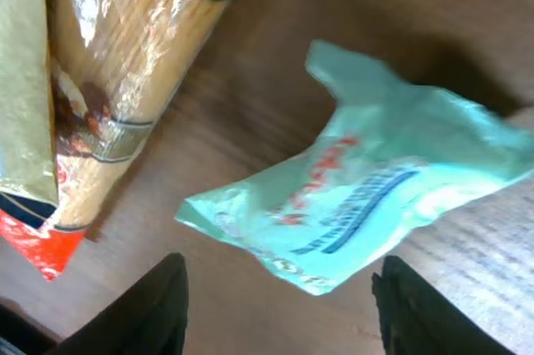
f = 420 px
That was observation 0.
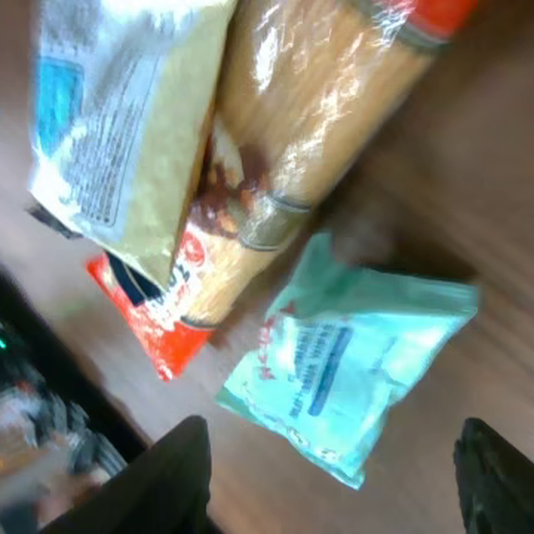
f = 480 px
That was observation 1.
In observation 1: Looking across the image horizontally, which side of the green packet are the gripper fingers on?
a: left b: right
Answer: a
